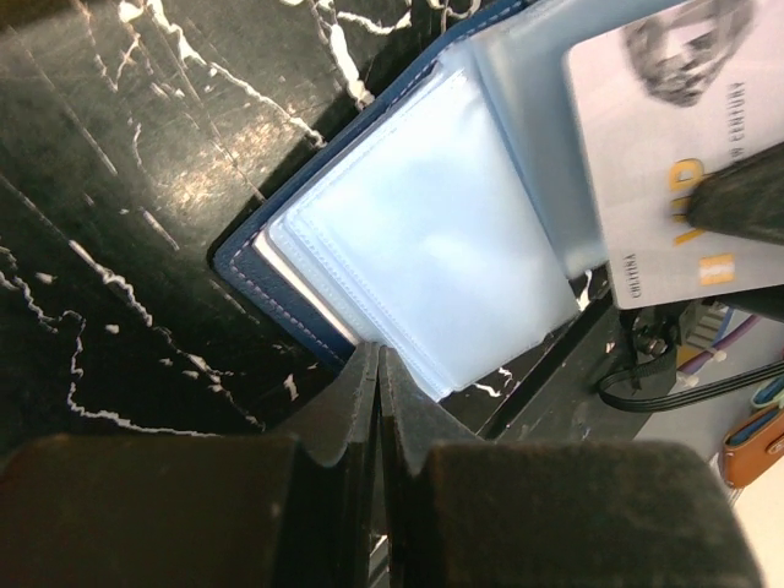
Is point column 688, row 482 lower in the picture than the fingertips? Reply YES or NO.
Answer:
YES.
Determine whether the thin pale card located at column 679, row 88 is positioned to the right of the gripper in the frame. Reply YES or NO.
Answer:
YES.
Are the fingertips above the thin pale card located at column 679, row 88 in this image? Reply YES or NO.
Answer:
NO.
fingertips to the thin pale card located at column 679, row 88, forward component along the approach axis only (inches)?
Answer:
The forward offset of the thin pale card located at column 679, row 88 from the gripper's fingertips along the tool axis is 0.9 inches.
